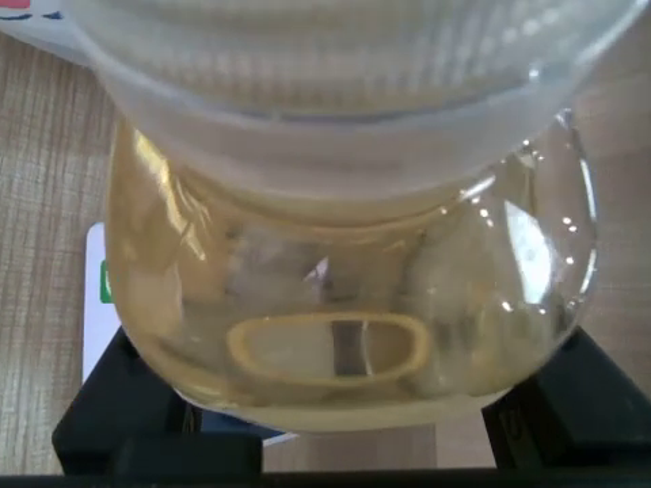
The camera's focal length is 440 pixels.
distance from the scanner located at x=96, y=326 to pixel x=2, y=176?
2.7 inches
what depth is the scanner located at x=96, y=326 at
6.8 inches
Report the depth value at pixel x=8, y=168.
6.4 inches
Quick one: how much further out is pixel x=30, y=453 than pixel x=612, y=429?
3.5 inches
From the camera, how far is pixel x=592, y=414?
2.8 inches
Quick one: depth of pixel x=2, y=176?
6.4 inches
